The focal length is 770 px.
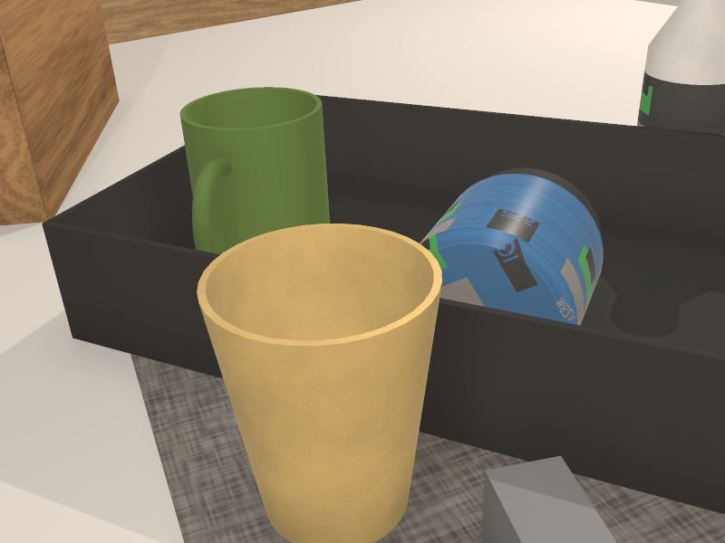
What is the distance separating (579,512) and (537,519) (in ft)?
0.051

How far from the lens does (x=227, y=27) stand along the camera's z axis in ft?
3.996

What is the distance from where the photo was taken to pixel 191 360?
16.49 inches

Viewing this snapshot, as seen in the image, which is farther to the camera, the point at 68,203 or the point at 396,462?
the point at 68,203

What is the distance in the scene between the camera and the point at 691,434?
30.9cm

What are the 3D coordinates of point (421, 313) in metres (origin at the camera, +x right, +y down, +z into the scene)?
(0.020, 0.014, 0.260)

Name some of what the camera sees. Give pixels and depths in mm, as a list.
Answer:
- mug (254, 164): 428 mm
- cup (326, 393): 258 mm

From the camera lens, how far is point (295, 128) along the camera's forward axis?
429 millimetres

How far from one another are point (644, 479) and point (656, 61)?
313 millimetres

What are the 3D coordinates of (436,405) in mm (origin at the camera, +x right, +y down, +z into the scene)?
(34, 63, 359)

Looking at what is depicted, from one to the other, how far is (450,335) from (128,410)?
175mm

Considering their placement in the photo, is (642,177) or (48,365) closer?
(48,365)

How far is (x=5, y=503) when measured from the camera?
0.342 meters

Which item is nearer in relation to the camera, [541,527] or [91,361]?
[541,527]

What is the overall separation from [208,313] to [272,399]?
37 millimetres

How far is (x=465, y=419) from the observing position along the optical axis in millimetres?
356

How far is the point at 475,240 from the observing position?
354mm

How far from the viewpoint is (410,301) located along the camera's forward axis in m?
0.312
